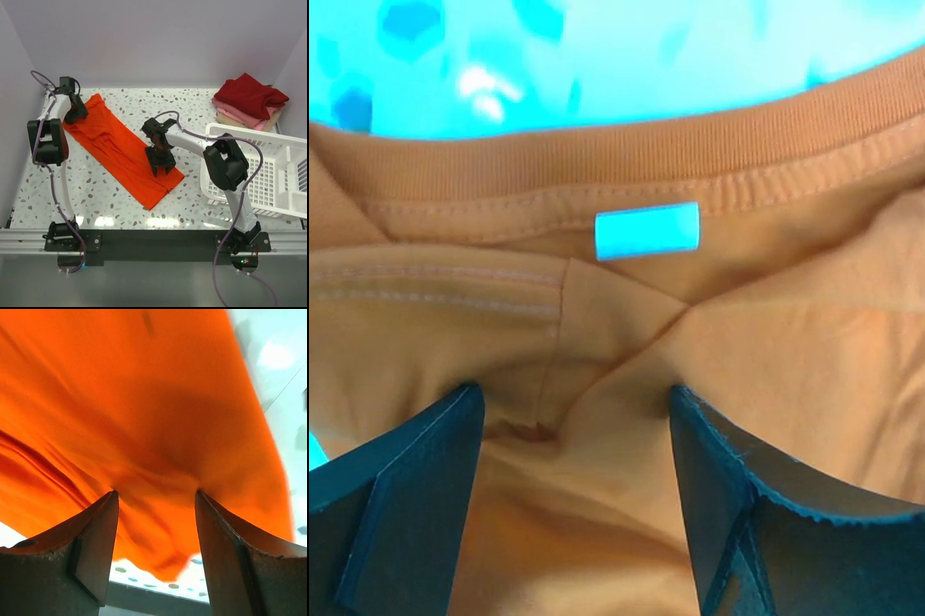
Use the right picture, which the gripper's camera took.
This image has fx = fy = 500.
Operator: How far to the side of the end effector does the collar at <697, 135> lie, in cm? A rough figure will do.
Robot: 3 centimeters right
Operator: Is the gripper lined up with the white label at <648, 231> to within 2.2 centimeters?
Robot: No
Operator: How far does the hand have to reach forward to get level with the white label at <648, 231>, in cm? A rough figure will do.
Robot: 2 centimeters
